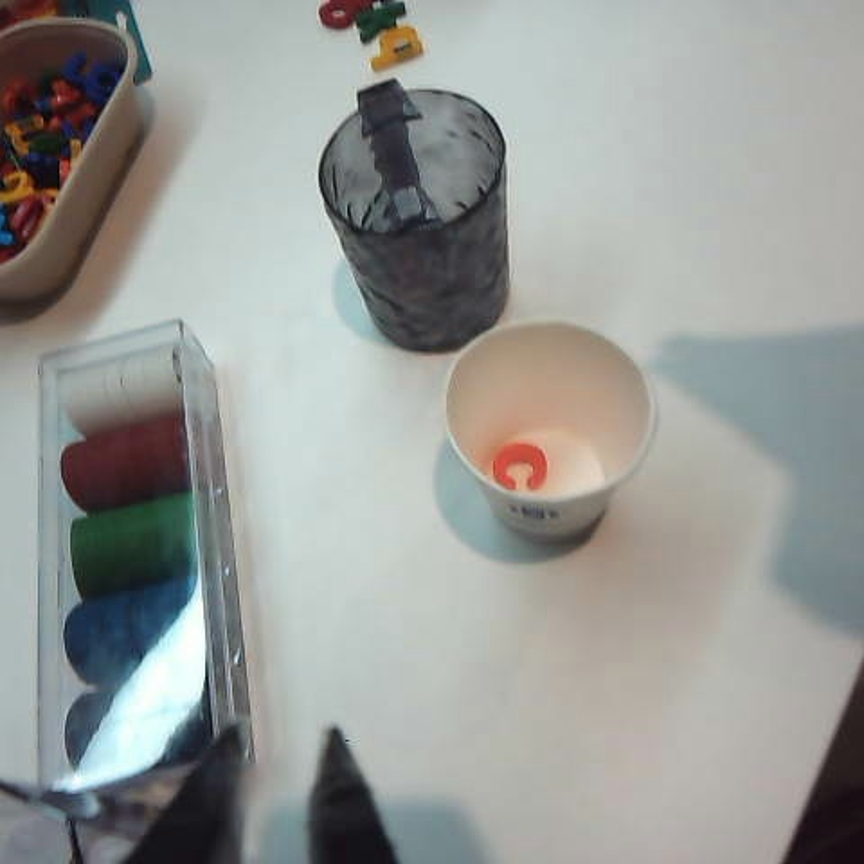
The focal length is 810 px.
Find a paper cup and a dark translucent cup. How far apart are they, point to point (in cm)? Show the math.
Paper cup: at (548, 386), depth ~ 33.7 cm
Dark translucent cup: at (411, 171), depth ~ 39.1 cm
Offset across the image ~ 11.8 cm
Depth offset = 39.1 - 33.7 = 5.4 cm
Total distance = sqrt(offset across the image**2 + depth offset**2) = sqrt(11.8**2 + 5.4**2) = 13.0 cm
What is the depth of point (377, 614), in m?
0.358
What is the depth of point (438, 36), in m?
0.493
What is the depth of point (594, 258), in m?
0.408
